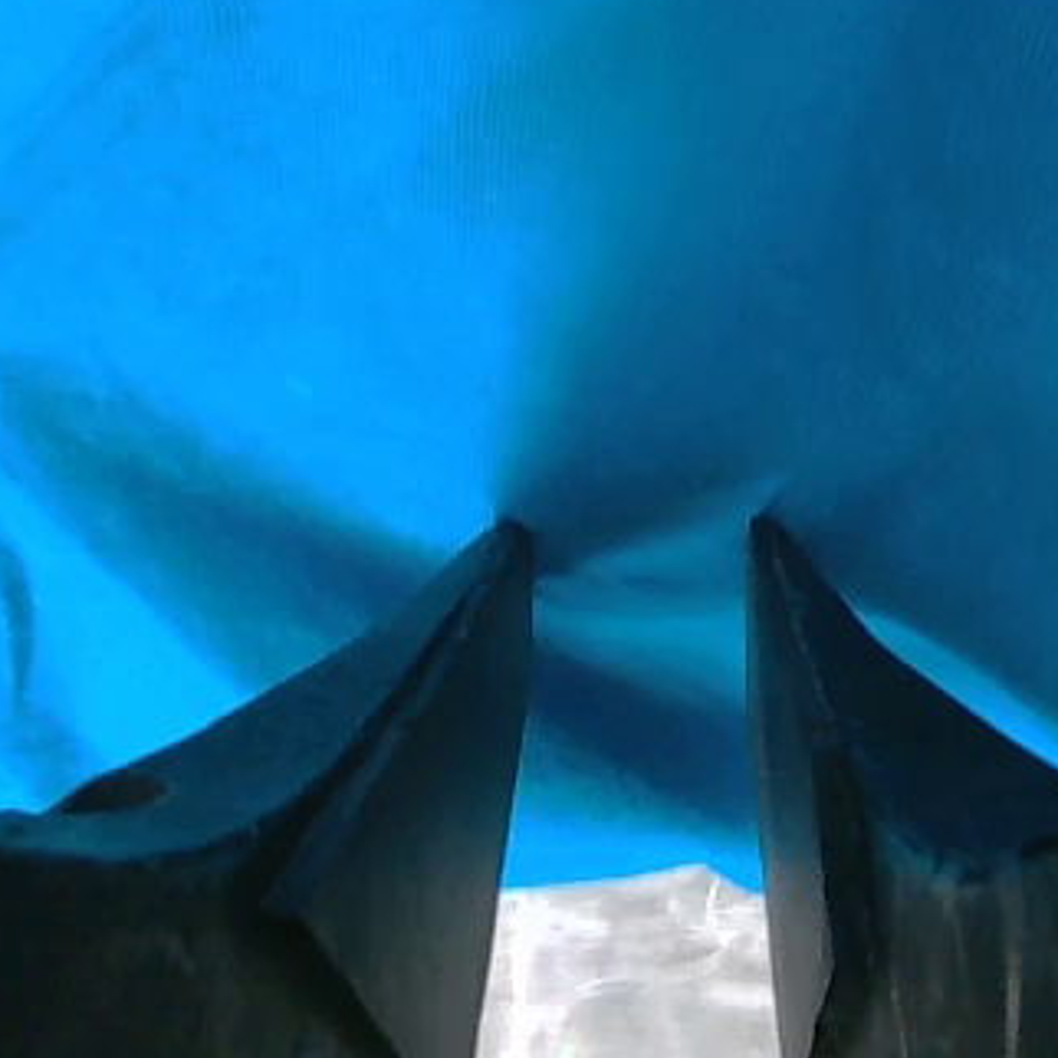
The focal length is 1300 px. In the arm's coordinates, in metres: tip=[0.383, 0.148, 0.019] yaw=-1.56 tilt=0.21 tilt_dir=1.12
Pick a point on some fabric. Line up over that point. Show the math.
Fabric: at (1043, 106)
Going straight down, the gripper lands at: (634, 554)
Error right in the image ≈ 0.036 m
Error up in the image ≈ 0.060 m
Image right, in the arm's axes = (cos(yaw), sin(yaw)) = (cos(-1.56), sin(-1.56)) = (0.011, -1.000)
Image up, in the arm's axes = (-sin(yaw), cos(yaw)) = (1.000, 0.011)
Move = error right × image right + error up × image up = 0.036 × (0.011, -1.000) + 0.060 × (1.000, 0.011) = (0.060, -0.035) m
Target = tip + move = (0.383, 0.148) + (0.060, -0.035) = (0.443, 0.113) m
Distance to move = √(0.060² + (-0.035)²) = 0.069 m
Lined up before moving (within 0.02 m)? 0.069 ≥ 0.02, so no
